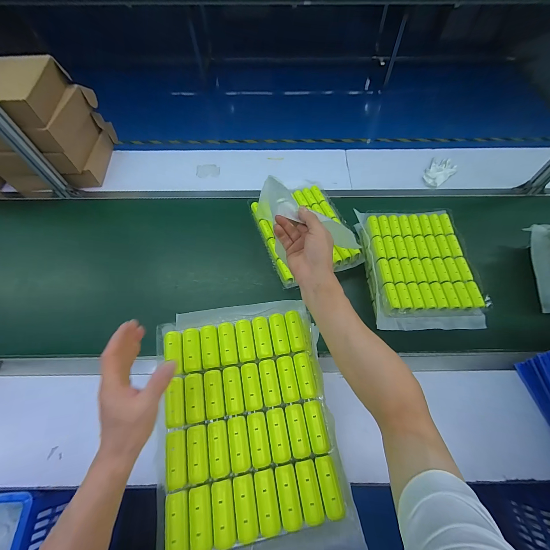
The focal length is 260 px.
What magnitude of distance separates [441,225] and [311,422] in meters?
0.717

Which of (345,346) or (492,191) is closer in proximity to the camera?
(345,346)

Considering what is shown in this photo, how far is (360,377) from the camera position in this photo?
357 mm

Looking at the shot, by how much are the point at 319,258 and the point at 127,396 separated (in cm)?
30.4

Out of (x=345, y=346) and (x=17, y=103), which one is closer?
(x=345, y=346)

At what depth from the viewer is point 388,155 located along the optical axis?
1.168 metres

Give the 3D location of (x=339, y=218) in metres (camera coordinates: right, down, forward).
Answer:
(0.216, -0.183, 0.868)

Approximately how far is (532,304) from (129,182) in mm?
1546

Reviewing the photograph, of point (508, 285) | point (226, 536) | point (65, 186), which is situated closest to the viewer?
point (226, 536)

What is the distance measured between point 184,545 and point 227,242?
961 mm

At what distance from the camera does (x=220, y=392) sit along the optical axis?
0.436 meters

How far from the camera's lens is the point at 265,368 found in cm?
45.1

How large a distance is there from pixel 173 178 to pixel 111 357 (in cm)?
97.7

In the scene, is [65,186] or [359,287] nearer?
[359,287]

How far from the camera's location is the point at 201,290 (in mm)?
837

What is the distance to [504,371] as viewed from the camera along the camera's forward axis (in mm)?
709

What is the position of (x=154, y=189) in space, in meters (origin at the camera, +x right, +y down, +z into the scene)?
(-0.484, -0.341, 1.103)

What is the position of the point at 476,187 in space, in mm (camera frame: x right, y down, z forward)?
(812, -346, 1041)

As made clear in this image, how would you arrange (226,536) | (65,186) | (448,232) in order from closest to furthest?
1. (226,536)
2. (448,232)
3. (65,186)

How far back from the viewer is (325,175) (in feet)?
3.586

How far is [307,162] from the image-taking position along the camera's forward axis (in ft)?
3.704

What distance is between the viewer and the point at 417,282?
701 millimetres

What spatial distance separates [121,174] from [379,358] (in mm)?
1241
